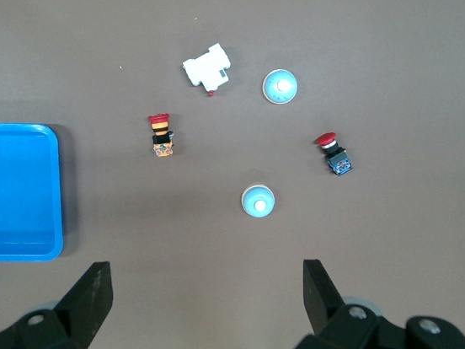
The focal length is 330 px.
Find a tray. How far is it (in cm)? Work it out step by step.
Location: (8, 167)
Edge pixels: (10, 124), (10, 260)
Size in pixels = 260 - 124 = 136 px
Actual size ≈ 26.2 cm
Distance from the camera = focal length * actual size / size in pixels = 330 * 26.2 / 136 = 63.6 cm
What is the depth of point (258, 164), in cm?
63.6
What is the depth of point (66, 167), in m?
0.630
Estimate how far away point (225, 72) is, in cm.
58.2
